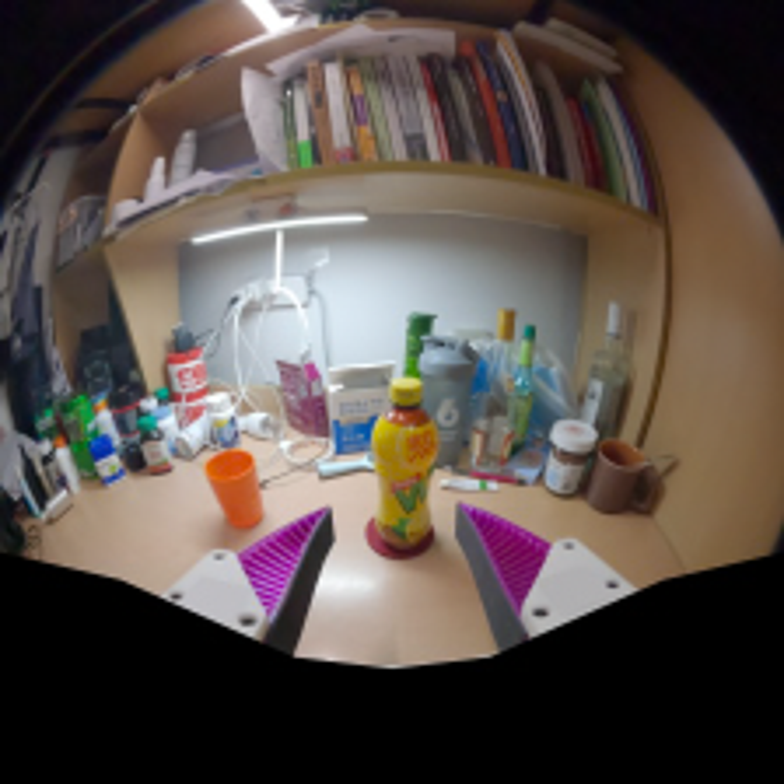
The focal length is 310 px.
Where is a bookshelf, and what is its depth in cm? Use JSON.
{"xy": [421, 176], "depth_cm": 31.0}
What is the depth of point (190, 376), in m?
0.578
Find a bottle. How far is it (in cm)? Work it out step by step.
Pixel: (407, 470)
Edges: (375, 467), (431, 470)
Apparent span = √((431 − 375)² + (470 − 467)²) = 56 px
Actual span ≈ 5.7 cm
Distance = focal length × actual span ÷ apparent span = 310 × 5.7 ÷ 56 = 31.6 cm
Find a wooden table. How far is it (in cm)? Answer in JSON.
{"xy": [159, 551], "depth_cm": 27.9}
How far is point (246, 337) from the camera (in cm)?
75.7
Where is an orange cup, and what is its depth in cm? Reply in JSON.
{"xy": [239, 488], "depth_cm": 33.9}
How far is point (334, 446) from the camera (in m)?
0.550
